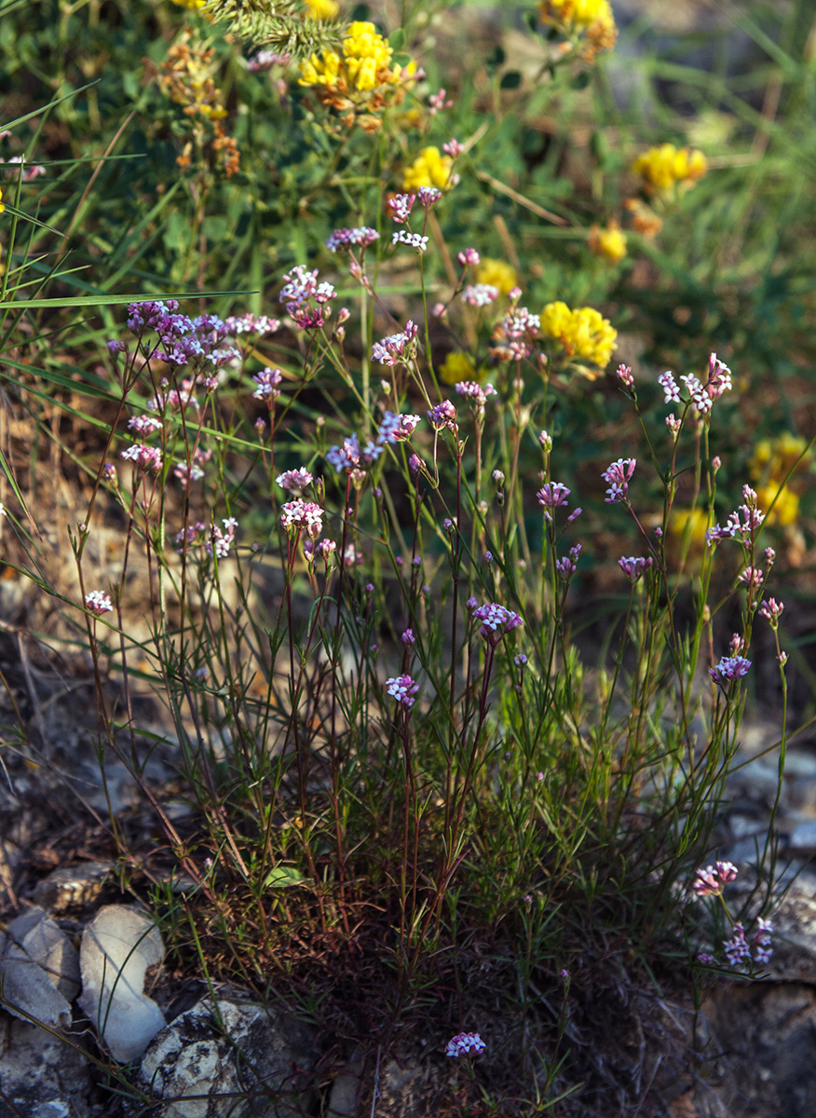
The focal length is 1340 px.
Estimate depth: the spot at (268,915).
Approx. 50.7 cm
Tell me how far into the scene the blurred yellow bloom located at (356,63) sits, measured from the camera.
Approx. 56.0 cm
Which has the lower depth value, the sunlit flower head located at (580,334) or the gray stone located at (121,978)?
The gray stone
From this vantage point, how far off is the spot at (360,885)?
Approx. 51.0 cm
